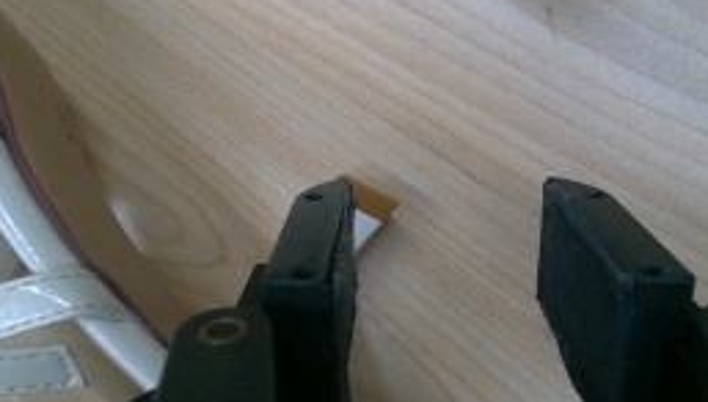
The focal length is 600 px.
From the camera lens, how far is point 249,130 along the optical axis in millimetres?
167

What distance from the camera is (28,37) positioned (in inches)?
6.94

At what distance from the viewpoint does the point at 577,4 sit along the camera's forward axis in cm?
15.3

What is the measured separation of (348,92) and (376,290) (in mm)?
54

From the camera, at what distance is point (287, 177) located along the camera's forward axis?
0.541 feet

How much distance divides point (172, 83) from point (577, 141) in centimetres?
11.2

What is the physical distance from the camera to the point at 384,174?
161 millimetres

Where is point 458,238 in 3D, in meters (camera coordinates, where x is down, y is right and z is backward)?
(0.010, 0.028, -0.158)

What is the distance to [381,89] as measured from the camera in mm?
161

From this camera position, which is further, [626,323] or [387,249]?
[387,249]

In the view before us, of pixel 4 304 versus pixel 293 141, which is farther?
pixel 293 141

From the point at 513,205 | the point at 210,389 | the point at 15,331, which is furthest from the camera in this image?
the point at 513,205

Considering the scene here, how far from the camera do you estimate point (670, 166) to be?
0.150 meters

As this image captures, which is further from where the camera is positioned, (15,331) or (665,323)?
(15,331)

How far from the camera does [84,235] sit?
0.120m

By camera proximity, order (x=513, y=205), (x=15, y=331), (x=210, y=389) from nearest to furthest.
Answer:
1. (x=210, y=389)
2. (x=15, y=331)
3. (x=513, y=205)

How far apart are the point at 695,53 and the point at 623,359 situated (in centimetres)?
11.2

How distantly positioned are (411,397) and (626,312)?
0.100m

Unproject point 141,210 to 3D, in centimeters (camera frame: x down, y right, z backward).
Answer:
(0.3, -5.8, -17.1)

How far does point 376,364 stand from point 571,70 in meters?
0.094

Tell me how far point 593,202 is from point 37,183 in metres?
0.100

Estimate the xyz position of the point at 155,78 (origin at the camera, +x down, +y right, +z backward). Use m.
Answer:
(-0.034, -0.055, -0.171)

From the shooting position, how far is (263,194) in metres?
0.166
